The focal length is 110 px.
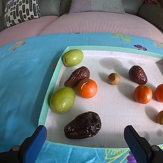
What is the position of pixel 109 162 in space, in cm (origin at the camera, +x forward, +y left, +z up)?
(11.6, -4.1, -11.6)

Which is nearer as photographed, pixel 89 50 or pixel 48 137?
pixel 48 137

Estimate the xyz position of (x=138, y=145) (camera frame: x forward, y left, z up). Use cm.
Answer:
(6.6, -4.8, -5.1)

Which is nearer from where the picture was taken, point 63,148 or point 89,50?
point 63,148

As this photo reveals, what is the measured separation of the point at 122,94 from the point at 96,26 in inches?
15.02

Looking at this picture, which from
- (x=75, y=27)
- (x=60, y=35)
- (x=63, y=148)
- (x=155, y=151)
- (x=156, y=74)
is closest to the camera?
(x=155, y=151)

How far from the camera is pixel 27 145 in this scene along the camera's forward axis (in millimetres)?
66

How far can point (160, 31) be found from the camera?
1.455 ft

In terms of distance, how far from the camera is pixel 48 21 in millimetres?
715

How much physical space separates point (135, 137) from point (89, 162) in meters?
0.089

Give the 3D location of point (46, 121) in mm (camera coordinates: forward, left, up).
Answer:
(157, 58, -63)

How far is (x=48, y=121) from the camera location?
0.162 m

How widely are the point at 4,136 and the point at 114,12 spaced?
0.867 metres

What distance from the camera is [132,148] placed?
0.075 metres

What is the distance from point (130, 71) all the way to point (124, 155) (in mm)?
161

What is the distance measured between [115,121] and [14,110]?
0.671 ft

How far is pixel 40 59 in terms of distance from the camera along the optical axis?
0.297m

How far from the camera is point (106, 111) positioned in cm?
17.3

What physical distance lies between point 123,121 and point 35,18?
3.164ft

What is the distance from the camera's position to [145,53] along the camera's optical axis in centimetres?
24.9

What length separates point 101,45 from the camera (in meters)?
0.317

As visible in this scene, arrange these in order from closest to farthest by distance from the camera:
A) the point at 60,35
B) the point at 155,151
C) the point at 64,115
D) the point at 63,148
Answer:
the point at 155,151 → the point at 63,148 → the point at 64,115 → the point at 60,35

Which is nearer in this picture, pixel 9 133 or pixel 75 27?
pixel 9 133
